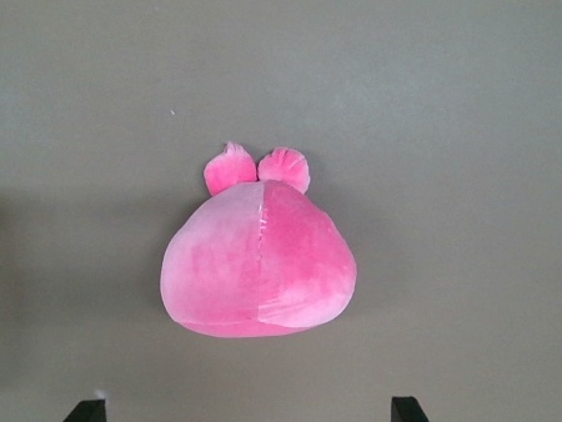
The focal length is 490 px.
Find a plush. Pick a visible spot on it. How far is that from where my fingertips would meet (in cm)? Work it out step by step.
Where the fingertips would meet: at (249, 407), depth ≈ 16.4 cm
Plush: at (257, 266), depth ≈ 42.4 cm
Forward = object depth - fingertip depth = 42.4 - 16.4 = 26.0 cm
Right of the fingertips ≈ -1.0 cm
Down from the fingertips ≈ -2.9 cm
Distance = √(forward² + right² + down²) = √(26.0² + (-1.0)² + (-2.9)²) = 26.2 cm
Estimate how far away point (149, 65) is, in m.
0.523
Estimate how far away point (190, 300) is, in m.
0.445
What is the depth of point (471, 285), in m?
0.566
